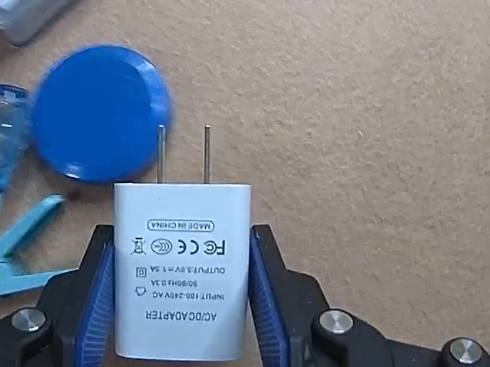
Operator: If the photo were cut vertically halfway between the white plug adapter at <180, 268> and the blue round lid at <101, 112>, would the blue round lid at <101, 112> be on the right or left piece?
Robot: left
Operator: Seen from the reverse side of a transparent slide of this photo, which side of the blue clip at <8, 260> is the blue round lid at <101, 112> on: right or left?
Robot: left
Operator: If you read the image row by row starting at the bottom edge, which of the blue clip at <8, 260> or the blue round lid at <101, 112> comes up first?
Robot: the blue clip
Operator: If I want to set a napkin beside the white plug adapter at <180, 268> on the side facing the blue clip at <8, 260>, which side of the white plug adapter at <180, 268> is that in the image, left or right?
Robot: left
